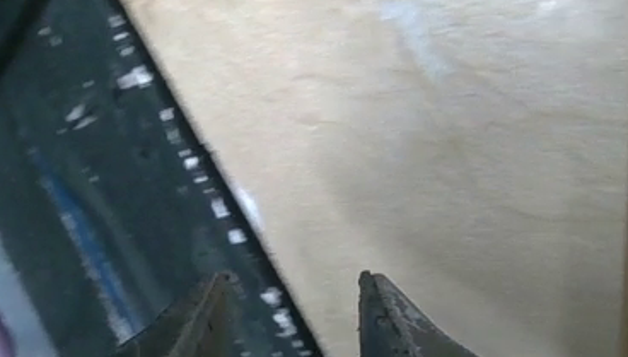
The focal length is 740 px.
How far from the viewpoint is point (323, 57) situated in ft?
0.537

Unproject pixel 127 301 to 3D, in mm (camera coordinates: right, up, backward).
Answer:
(-57, -38, -224)

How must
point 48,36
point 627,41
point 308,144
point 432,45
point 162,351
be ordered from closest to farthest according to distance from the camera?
point 162,351 → point 627,41 → point 432,45 → point 308,144 → point 48,36

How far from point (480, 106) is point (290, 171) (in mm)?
52

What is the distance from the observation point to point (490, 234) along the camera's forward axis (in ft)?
0.485

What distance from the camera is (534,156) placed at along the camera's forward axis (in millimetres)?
138

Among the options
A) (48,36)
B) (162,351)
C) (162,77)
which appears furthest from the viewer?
(48,36)

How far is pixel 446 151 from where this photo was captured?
5.89 inches

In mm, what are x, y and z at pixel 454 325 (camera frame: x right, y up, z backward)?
(30, -31, -158)

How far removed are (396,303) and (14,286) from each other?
0.191 metres

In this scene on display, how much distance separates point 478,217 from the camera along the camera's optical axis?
148mm

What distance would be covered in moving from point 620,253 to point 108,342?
0.538ft

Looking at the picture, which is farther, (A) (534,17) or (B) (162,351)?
(A) (534,17)

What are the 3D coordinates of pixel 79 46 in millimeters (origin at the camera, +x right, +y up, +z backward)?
(-68, 38, -214)

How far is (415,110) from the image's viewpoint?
152 millimetres

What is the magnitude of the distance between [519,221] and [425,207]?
21 millimetres

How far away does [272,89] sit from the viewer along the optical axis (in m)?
0.175

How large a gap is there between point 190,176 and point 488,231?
8.5 centimetres

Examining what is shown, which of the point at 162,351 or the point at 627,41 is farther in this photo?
the point at 627,41

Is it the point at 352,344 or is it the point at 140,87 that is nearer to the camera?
the point at 352,344

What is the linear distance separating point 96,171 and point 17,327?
0.090 meters

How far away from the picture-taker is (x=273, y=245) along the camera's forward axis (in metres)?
0.186

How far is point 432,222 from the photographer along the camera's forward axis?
0.156m
